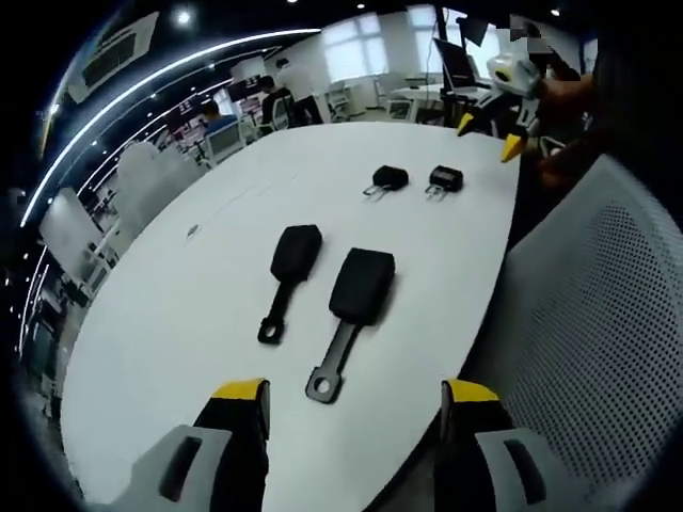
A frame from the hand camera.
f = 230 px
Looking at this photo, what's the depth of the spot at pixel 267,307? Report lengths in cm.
24.9 centimeters

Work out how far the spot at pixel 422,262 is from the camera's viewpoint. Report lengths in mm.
247 millimeters

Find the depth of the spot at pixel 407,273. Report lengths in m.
0.242 meters

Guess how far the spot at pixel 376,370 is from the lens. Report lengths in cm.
18.4 centimeters

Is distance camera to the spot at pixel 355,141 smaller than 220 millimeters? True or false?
False

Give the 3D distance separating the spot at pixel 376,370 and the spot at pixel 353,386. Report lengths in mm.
24 millimeters

